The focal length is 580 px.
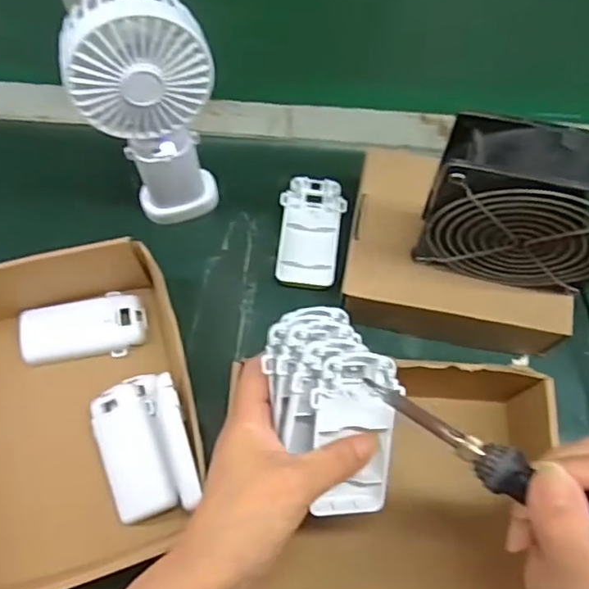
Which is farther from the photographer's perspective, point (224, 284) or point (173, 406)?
point (224, 284)

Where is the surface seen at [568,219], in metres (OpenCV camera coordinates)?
(0.158, -0.043, 0.343)

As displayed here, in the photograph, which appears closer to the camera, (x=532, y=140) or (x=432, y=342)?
(x=532, y=140)

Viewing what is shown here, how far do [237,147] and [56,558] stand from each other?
0.366 m

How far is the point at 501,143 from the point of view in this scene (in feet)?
1.108

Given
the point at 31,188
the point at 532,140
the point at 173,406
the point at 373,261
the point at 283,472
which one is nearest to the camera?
the point at 283,472

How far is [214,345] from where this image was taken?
0.456 metres

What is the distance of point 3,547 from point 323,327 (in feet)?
0.952

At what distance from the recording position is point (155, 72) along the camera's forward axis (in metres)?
0.359

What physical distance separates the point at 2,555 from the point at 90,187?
33.1cm

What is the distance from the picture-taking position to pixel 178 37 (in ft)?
1.140

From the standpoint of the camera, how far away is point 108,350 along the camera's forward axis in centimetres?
43.9

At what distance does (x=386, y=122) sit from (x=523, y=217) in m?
0.219

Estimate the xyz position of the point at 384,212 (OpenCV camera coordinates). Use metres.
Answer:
(0.067, -0.060, 0.443)

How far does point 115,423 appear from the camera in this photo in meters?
0.406

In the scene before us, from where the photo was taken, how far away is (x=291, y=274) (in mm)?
468

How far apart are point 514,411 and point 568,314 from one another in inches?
3.14

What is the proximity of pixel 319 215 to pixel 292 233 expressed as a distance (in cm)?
2.9

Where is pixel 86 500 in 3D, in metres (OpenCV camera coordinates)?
(-0.164, 0.163, 0.444)

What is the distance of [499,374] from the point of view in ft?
1.254

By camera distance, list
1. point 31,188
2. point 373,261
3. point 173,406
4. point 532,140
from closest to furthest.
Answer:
point 532,140, point 173,406, point 373,261, point 31,188

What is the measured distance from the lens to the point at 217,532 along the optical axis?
0.286 m

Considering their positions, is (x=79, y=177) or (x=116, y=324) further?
(x=79, y=177)
